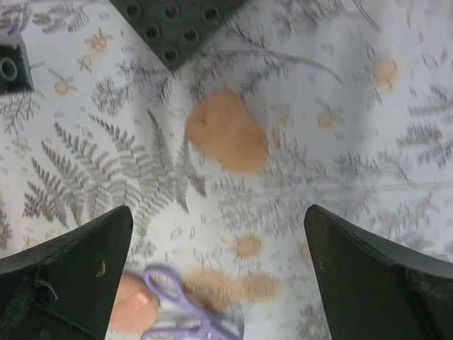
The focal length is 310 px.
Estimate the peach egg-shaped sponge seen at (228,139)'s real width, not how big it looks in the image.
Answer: Just about 3.4 centimeters.
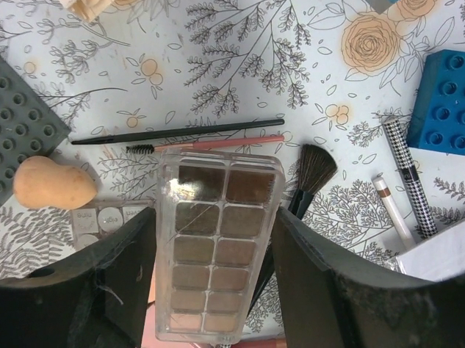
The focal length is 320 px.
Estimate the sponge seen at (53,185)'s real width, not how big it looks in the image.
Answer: Just about 3.2 centimeters.
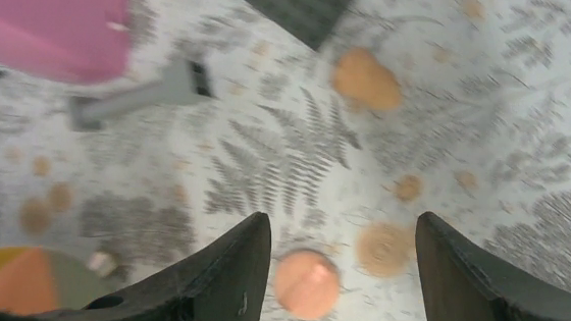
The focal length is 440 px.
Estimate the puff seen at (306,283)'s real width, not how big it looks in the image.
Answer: Just about 5.5 centimeters.
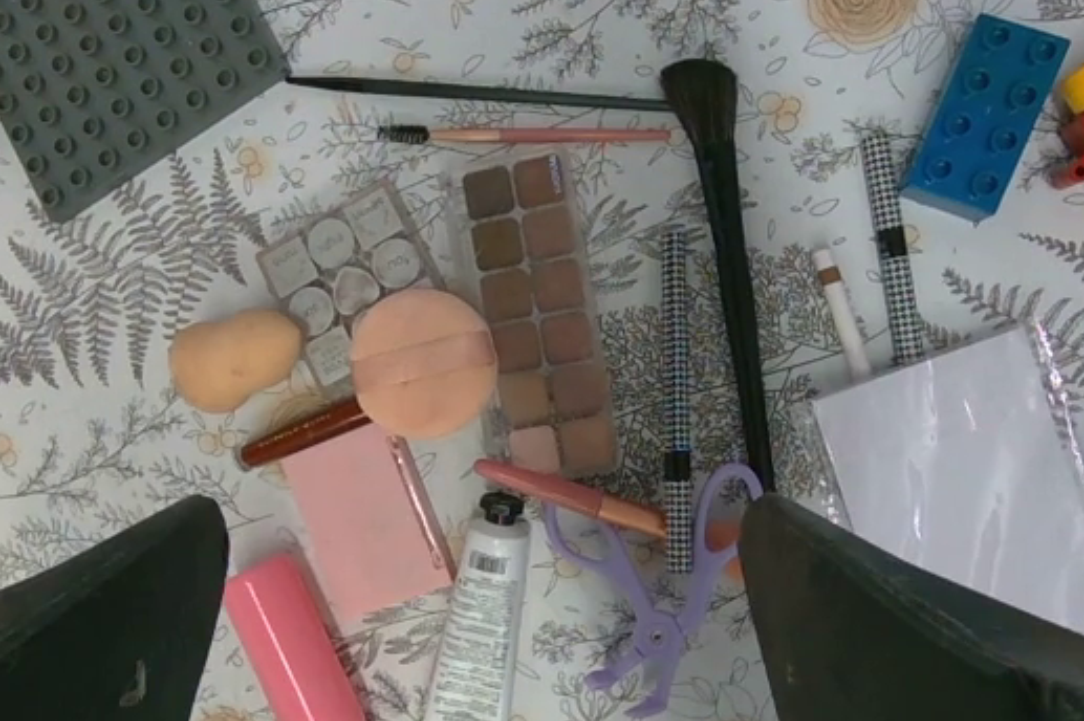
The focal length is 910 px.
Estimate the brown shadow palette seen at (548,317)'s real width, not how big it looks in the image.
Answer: Just about 4.2 centimeters.
